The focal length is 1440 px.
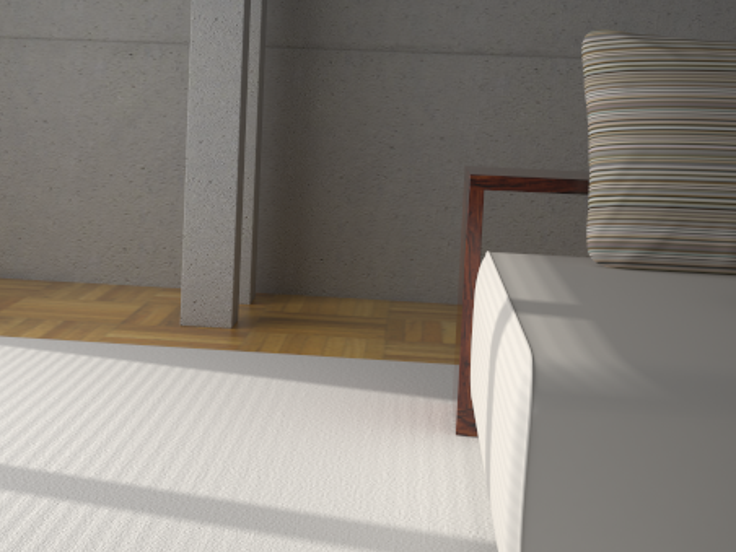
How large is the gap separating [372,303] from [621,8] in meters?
1.64

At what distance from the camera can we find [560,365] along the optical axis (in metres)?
2.39

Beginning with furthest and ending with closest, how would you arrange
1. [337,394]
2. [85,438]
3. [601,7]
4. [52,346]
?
[601,7]
[52,346]
[337,394]
[85,438]

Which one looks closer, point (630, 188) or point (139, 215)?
point (630, 188)

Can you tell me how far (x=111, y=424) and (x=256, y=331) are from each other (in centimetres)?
158

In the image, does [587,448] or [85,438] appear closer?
[587,448]

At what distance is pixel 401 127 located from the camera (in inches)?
247

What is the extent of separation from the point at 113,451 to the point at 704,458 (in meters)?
1.72

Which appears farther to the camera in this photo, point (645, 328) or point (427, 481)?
point (427, 481)

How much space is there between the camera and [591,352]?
96.8 inches

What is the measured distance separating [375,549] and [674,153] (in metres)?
1.31

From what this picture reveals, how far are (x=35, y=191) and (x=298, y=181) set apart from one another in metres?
1.19

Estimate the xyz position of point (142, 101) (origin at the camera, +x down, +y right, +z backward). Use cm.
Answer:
(-77, -100, -630)

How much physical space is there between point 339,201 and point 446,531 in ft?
10.9

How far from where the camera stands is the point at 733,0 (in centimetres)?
617

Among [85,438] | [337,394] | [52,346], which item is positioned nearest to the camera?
[85,438]

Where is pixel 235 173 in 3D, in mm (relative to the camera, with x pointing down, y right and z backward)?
(-385, -498, -5373)

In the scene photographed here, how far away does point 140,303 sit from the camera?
5925 mm

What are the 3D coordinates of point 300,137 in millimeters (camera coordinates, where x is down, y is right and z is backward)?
(-608, -297, -6300)

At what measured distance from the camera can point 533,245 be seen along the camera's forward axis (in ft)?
20.8

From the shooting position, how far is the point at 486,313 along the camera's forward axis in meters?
3.33

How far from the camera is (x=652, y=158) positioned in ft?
12.0

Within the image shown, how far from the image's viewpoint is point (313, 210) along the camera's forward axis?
6341 mm
